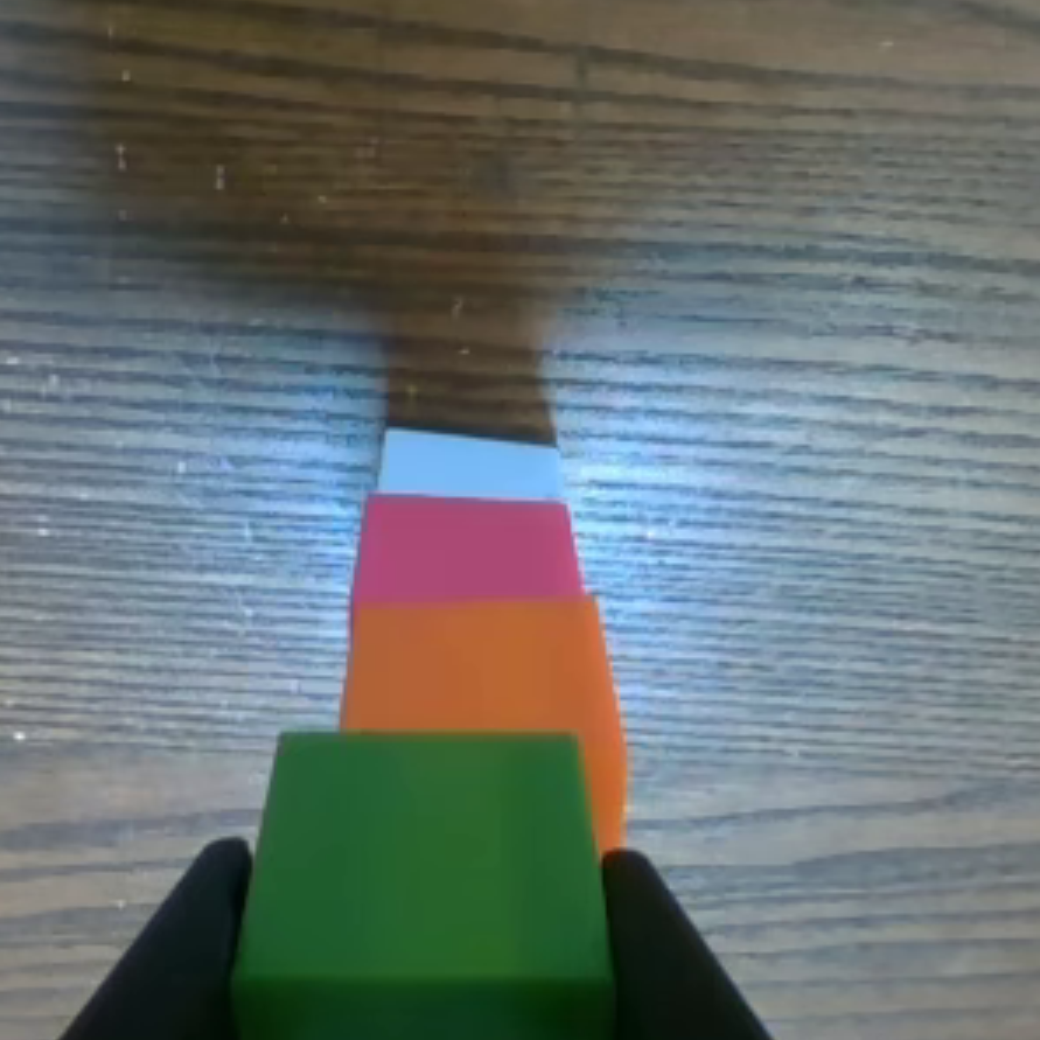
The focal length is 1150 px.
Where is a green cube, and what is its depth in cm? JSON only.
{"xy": [425, 982], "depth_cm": 7.6}
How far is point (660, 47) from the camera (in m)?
0.14
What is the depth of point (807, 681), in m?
0.19
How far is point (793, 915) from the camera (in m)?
0.21
